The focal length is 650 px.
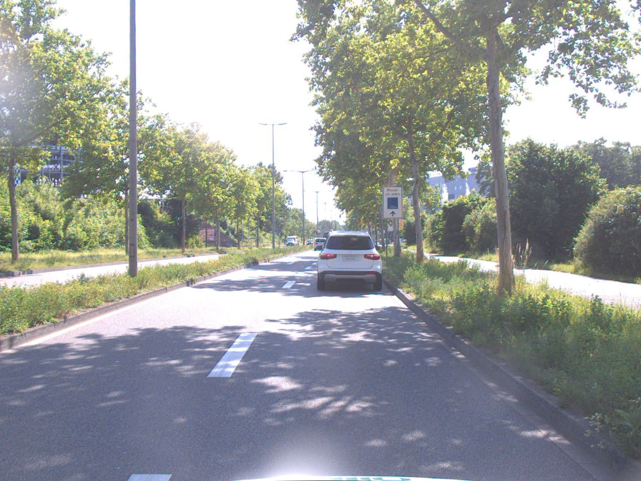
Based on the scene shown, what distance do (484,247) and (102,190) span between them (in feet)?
91.4

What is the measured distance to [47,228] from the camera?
181 feet

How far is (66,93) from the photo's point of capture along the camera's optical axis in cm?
2669

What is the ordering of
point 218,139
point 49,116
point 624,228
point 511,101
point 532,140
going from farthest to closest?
point 218,139
point 532,140
point 511,101
point 49,116
point 624,228

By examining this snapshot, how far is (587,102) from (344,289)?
307 inches

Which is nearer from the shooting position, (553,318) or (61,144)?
(553,318)

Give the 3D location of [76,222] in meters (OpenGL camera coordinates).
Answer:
(-23.15, 1.64, -61.49)

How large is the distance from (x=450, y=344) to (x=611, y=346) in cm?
263

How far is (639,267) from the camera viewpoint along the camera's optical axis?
22805 millimetres

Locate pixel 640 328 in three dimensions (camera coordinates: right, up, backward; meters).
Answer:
(4.84, -1.27, -9.74)

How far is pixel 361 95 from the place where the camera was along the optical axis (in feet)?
92.2

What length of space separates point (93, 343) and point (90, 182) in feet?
121

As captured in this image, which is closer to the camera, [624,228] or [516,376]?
[516,376]

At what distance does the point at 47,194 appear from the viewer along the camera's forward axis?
67.6 metres

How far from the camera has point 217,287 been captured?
18571 millimetres

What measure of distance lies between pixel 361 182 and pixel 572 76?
39.9 m

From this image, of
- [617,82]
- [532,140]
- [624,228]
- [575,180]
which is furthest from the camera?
[532,140]

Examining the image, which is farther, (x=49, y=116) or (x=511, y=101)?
(x=511, y=101)

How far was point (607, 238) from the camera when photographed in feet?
81.4

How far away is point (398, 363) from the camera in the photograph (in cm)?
765

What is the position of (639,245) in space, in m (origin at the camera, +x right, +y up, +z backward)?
(11.39, -0.19, -23.04)

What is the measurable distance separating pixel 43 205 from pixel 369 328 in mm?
58447

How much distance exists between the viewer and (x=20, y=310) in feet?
30.4
